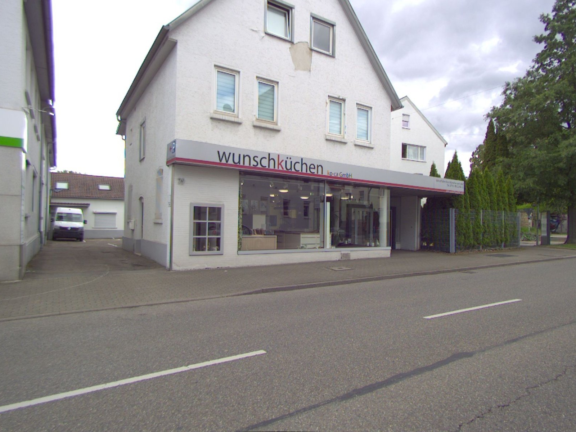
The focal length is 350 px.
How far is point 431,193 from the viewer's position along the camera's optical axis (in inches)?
736

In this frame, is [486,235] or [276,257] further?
[486,235]

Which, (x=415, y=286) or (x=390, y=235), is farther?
(x=390, y=235)

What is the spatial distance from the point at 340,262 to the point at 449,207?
8.63 metres

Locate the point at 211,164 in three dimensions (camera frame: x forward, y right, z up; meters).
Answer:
(10.78, -2.34, 1.50)

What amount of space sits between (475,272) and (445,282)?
2.80m

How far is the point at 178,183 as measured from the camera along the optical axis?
33.5 feet

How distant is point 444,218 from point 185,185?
44.4 feet

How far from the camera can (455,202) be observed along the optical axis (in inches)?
706

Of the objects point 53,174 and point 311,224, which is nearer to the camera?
point 311,224

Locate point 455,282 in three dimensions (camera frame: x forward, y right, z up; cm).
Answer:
(931, 436, -166)

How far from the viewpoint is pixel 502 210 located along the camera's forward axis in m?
20.7

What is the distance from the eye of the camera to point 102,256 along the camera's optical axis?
11920mm

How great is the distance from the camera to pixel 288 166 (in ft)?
38.6

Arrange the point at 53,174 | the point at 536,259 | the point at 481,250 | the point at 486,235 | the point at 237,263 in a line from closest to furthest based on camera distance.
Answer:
the point at 237,263 → the point at 536,259 → the point at 481,250 → the point at 486,235 → the point at 53,174

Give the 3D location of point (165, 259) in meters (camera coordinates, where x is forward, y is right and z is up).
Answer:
(10.28, -3.57, -1.22)

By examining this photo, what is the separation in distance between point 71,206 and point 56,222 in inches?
90.4

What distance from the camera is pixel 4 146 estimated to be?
8.00 meters

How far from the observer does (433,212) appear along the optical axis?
18815mm

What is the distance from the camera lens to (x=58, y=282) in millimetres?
7761

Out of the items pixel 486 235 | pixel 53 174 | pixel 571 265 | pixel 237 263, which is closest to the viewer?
pixel 237 263

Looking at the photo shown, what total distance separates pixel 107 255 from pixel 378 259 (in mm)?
10054

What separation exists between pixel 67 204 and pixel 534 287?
3607 centimetres
